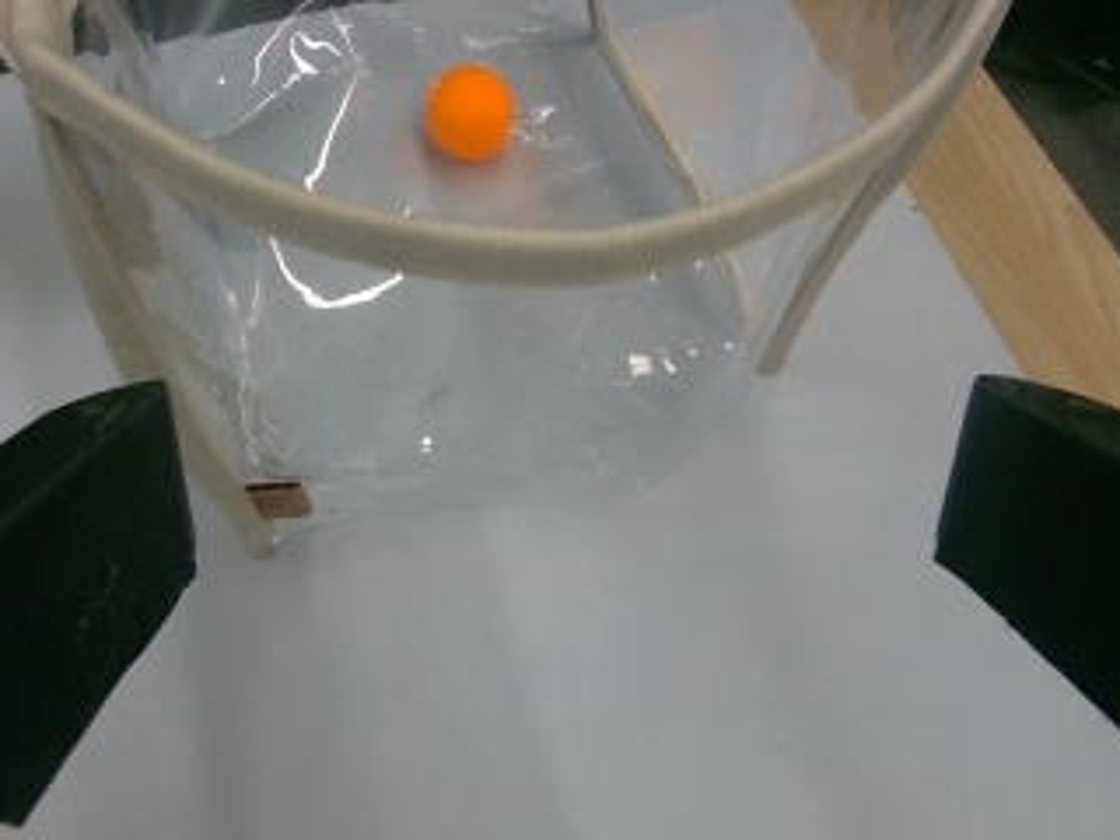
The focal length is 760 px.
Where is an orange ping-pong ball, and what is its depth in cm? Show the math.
Pixel: (470, 99)
Endpoints: (449, 155), (491, 70)
Size in pixels = sqrt((491 - 449)^2 + (155 - 70)^2) = 95 px
Physical size: about 4.1 cm
Distance from the camera = focal length * physical size / size in pixels = 760 * 4.1 / 95 = 32.8 cm
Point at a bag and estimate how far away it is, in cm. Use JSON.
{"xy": [435, 330], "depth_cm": 32.9}
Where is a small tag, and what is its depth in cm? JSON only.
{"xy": [281, 498], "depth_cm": 25.1}
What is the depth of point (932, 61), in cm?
11.7
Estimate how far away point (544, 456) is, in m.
0.309
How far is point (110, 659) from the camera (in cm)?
7.3
